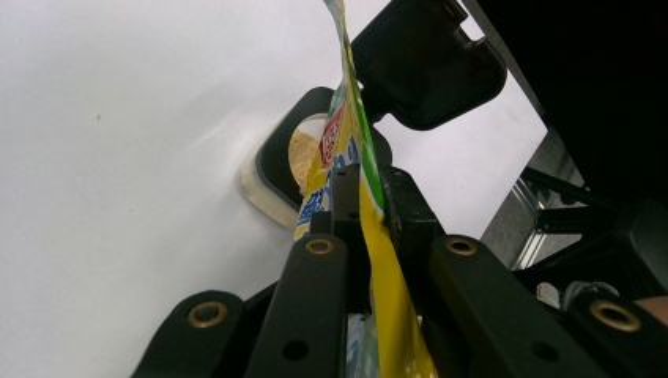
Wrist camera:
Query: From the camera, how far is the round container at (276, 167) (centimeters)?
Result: 19.4 cm.
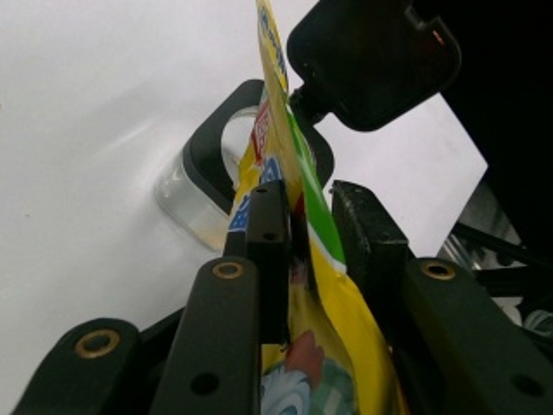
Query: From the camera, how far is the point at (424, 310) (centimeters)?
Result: 6.5 cm.
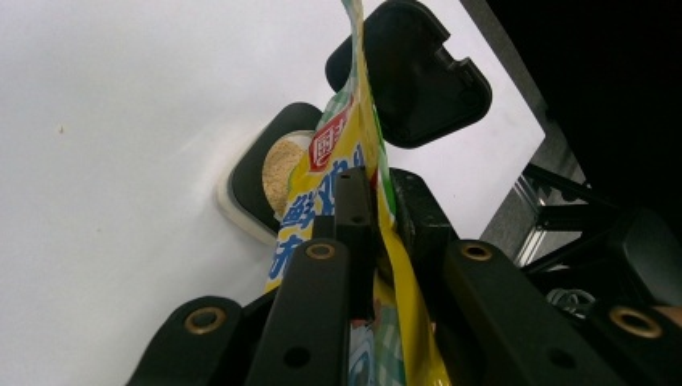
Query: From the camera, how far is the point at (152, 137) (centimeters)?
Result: 23.9 cm.
